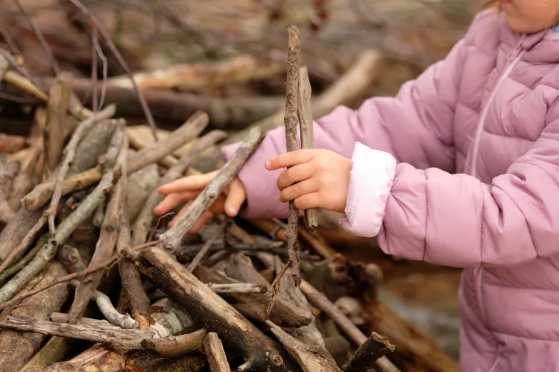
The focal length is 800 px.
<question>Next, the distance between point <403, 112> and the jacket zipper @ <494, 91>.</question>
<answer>146 mm</answer>
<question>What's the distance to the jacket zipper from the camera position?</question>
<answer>975 mm</answer>
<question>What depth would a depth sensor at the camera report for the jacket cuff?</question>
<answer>856 mm</answer>
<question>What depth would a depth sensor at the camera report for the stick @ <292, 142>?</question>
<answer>847 mm</answer>
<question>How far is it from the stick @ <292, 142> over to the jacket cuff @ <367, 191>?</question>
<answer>96 mm</answer>
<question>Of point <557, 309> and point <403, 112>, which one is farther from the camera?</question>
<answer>point <403, 112></answer>
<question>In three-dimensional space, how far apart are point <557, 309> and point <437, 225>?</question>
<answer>202 mm</answer>
